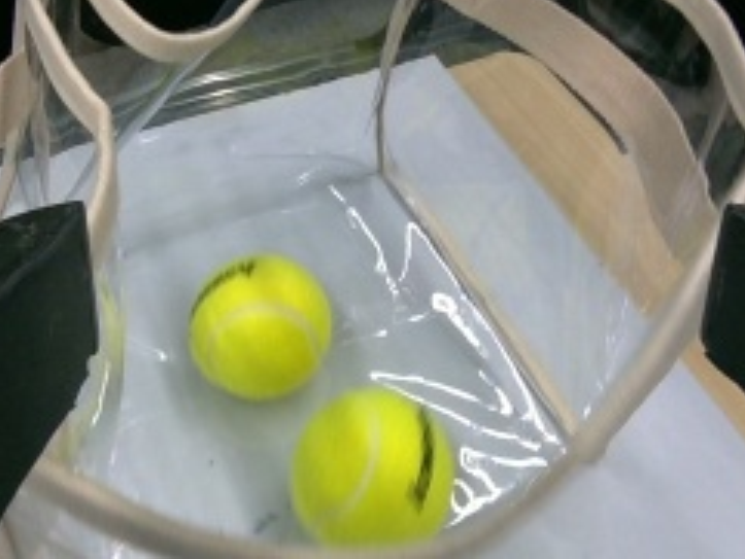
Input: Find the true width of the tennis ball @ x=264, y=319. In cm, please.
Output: 6.5 centimeters
